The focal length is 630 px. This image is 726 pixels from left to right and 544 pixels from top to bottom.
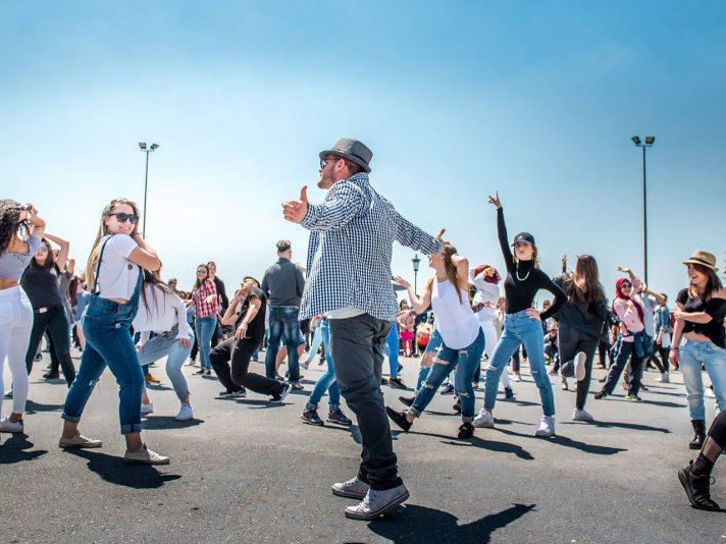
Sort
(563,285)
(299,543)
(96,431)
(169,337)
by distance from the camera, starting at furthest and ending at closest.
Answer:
(563,285)
(169,337)
(96,431)
(299,543)

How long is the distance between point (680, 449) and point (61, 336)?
7.58 meters

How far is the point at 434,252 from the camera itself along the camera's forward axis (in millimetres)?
4272

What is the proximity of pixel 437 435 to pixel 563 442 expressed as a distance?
1.24m

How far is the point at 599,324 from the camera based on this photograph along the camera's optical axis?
8.40 m

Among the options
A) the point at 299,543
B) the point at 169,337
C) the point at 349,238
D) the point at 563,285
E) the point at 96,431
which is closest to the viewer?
the point at 299,543

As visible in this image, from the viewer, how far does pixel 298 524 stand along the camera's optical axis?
350 cm

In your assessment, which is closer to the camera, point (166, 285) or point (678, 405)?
point (166, 285)

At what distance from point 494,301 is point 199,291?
5965mm

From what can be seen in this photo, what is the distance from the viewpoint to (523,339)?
272 inches

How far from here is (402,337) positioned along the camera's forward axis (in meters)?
25.7

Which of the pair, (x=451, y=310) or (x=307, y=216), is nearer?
(x=307, y=216)

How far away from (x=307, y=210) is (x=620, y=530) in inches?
98.2

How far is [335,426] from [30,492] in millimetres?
3519

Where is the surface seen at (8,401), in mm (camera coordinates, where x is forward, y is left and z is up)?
(8244, 4702, -1725)

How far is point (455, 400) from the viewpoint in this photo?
9.30 meters

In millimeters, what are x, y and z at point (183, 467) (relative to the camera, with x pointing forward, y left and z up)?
(4757, 1360, -1472)

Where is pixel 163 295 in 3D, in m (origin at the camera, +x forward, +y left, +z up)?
(6.90, 2.20, -0.26)

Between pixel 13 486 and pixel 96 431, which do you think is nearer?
pixel 13 486

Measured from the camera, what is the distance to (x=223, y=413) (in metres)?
7.68

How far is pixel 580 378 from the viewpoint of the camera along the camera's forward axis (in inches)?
324

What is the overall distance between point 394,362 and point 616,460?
6.86 m

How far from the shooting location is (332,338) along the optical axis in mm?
3867
